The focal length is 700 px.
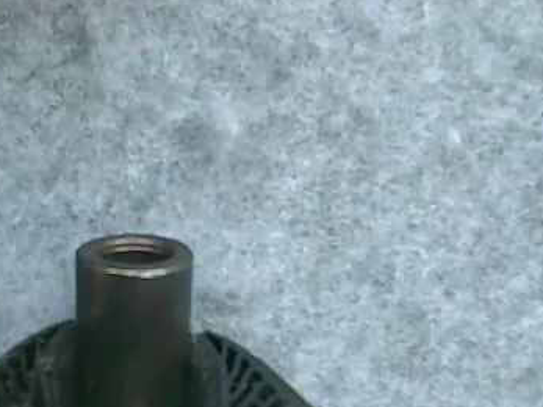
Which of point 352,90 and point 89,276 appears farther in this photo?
point 352,90

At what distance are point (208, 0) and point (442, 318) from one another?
0.07 m

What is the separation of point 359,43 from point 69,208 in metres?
0.06

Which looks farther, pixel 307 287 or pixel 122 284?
pixel 307 287

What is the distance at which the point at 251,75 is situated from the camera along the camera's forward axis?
0.14 meters

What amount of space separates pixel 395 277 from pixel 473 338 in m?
0.02

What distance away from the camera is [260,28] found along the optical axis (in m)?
0.14

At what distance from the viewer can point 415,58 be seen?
138 mm

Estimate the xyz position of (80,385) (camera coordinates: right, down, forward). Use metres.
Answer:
(-0.030, 0.029, 0.110)

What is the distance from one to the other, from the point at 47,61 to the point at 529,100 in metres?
0.09

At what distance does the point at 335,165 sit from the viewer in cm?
13.6

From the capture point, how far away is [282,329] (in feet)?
0.44

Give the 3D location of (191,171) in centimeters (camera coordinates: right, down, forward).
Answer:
(-1.5, -0.6, 13.4)

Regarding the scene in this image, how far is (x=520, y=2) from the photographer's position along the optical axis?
5.53 inches

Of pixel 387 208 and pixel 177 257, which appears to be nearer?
pixel 177 257

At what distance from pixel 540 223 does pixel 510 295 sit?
15 millimetres

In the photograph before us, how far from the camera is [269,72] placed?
13.6cm

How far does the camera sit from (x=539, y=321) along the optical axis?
137mm

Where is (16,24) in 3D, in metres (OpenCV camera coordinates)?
(-0.049, -0.034, 0.133)

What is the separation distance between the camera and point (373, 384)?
13.3cm
